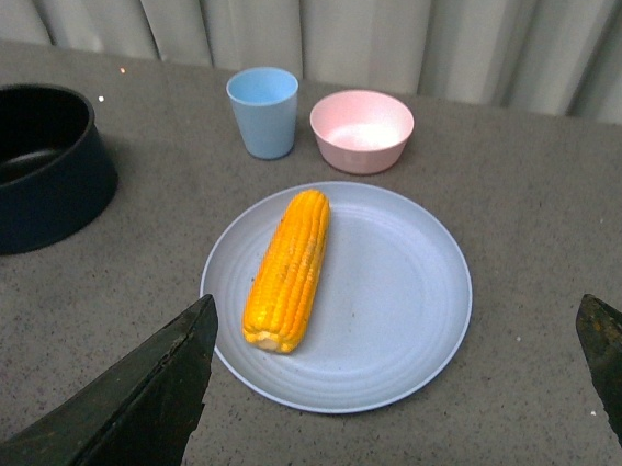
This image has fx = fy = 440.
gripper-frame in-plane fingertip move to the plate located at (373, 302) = right: 10 millimeters, then down: 192 millimeters
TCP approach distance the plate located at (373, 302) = 213 millimeters
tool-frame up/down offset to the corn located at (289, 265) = down: 144 millimeters
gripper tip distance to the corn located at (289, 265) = 254 millimeters
